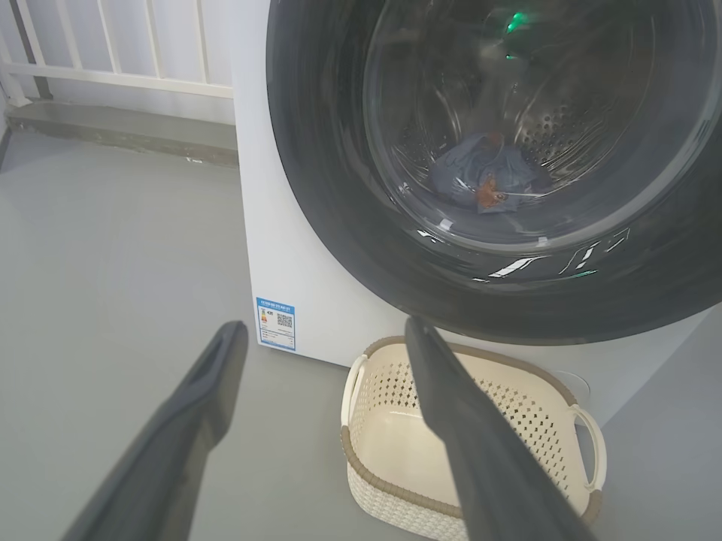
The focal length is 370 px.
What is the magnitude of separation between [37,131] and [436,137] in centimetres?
185.7

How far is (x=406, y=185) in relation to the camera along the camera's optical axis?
46.8 cm

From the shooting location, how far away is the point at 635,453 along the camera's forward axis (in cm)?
59.4

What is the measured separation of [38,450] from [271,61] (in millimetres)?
619

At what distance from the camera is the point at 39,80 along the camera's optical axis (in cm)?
149.1

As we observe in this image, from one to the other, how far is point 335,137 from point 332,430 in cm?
43.3

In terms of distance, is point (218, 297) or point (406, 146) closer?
point (406, 146)

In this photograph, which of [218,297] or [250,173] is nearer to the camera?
[250,173]

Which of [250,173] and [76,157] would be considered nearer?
[250,173]

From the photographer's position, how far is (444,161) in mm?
503

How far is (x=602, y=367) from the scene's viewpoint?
0.520 m

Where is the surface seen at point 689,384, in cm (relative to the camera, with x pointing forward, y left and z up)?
(73.2, -66.3, -22.9)

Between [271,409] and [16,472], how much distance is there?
366 millimetres

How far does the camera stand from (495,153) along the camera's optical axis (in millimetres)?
492

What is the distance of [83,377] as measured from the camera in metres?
0.585

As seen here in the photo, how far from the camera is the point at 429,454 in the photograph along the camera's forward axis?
0.558 meters

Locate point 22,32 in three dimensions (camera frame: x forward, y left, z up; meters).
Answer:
(1.333, 1.336, 0.954)
